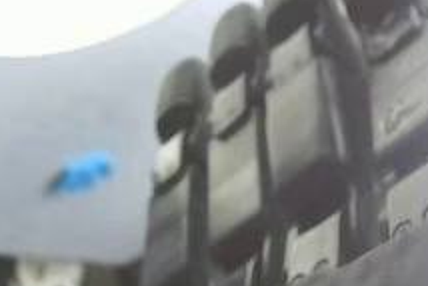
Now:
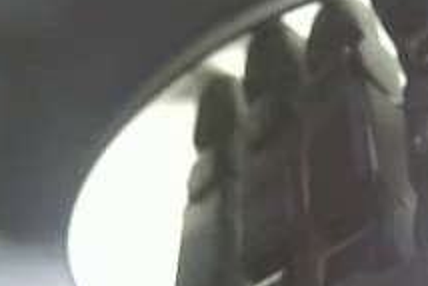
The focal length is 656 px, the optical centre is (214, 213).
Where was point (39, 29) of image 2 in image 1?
out of view
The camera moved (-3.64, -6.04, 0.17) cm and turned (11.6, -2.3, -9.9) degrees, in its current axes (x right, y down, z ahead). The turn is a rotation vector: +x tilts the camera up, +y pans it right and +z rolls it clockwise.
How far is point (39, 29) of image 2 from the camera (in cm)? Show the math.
Match in image 1: out of view, so can't triangulate
Depth by eye ≈ 18.1 cm
